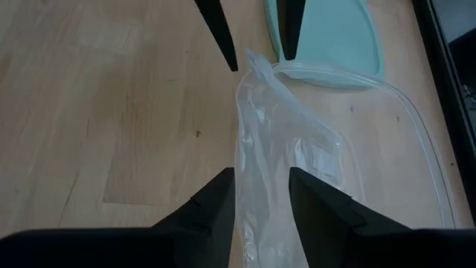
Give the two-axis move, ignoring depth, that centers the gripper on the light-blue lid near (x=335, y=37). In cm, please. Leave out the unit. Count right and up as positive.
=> [+10.5, +6.4]
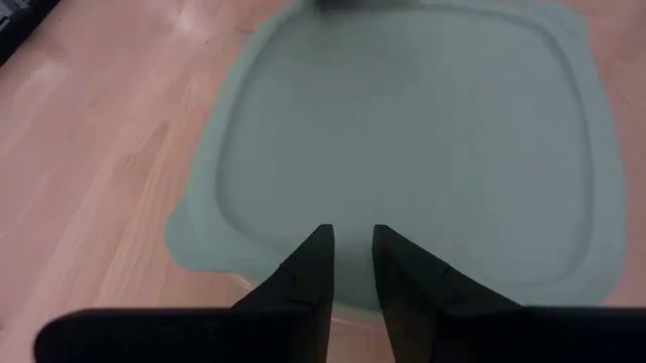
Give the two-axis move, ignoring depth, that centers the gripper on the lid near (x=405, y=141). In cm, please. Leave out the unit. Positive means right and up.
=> [+2.3, +2.5]
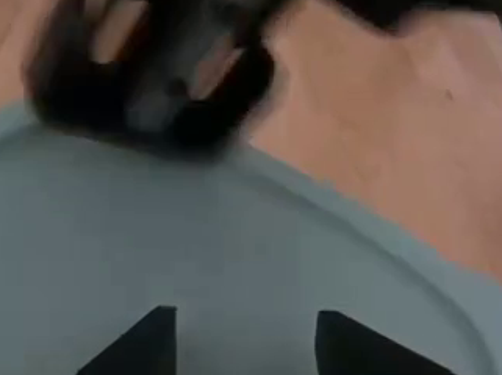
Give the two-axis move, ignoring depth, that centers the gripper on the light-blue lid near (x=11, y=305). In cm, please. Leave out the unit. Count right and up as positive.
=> [-5.6, +0.0]
